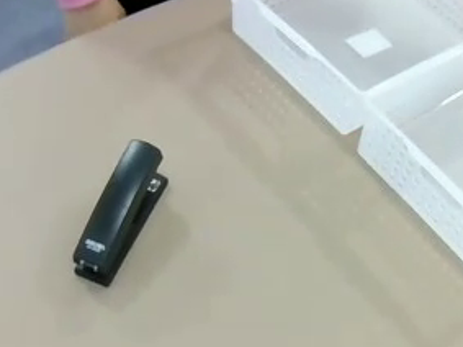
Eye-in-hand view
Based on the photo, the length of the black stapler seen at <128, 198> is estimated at 12.1 centimetres.
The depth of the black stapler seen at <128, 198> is 46.5 centimetres.
